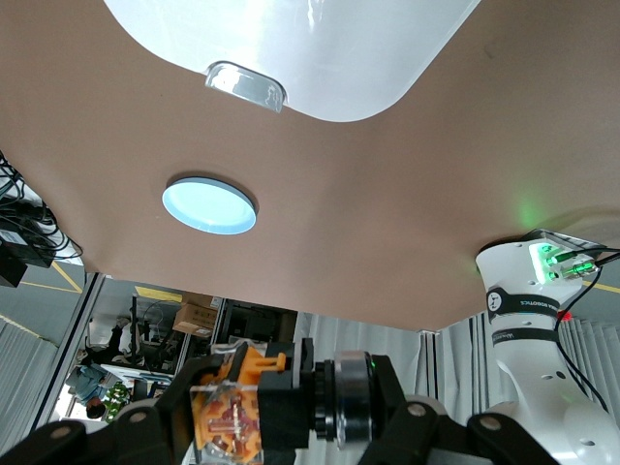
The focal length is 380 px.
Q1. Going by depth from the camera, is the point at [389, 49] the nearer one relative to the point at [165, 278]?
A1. Yep

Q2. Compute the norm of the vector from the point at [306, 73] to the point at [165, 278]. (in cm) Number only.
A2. 103.5

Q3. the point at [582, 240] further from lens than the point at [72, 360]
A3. Nope

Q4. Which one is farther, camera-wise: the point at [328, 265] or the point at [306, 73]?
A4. point at [328, 265]

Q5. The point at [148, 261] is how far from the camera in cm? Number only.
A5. 107.1

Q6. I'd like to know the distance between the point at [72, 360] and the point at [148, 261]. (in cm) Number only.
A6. 51.4

